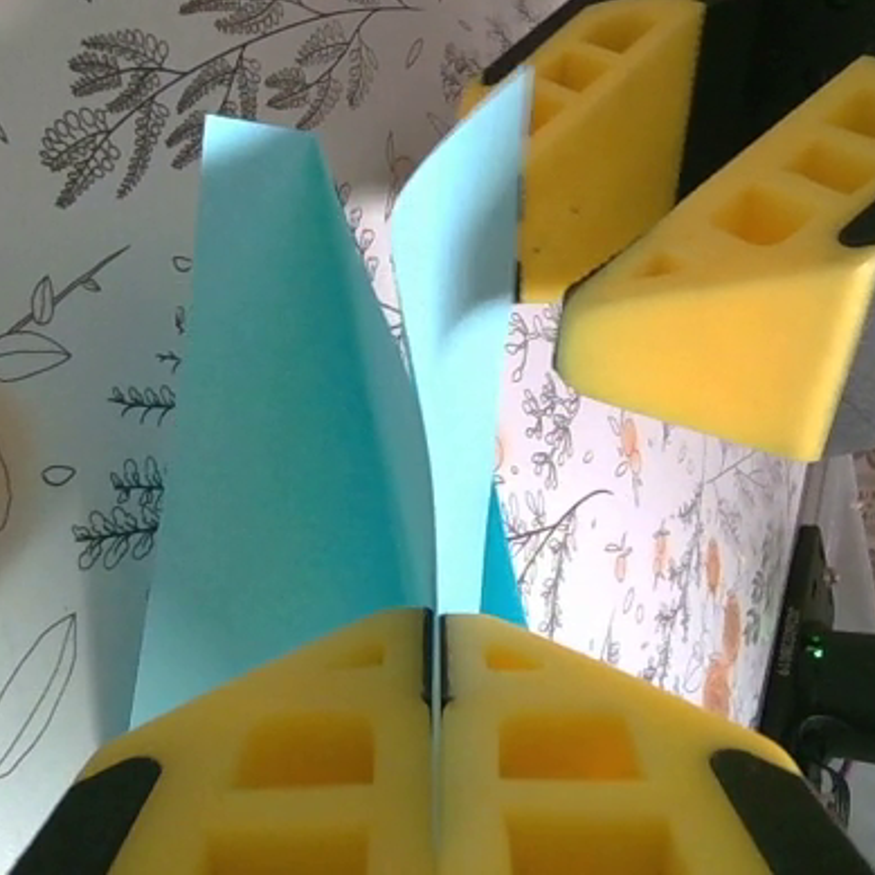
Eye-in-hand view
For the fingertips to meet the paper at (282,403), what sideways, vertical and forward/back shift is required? 0.8 inches left, 0.5 inches up, 1.3 inches forward
